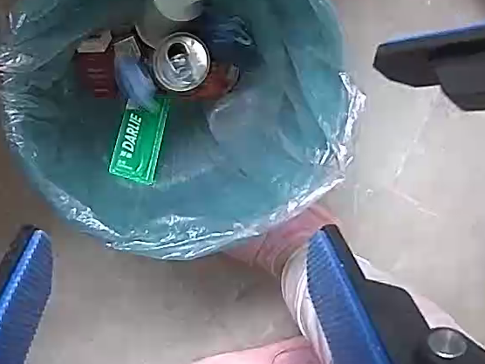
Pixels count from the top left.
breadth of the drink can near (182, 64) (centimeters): 5
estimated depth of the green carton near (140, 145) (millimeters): 498
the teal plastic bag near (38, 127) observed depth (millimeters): 369
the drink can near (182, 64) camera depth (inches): 19
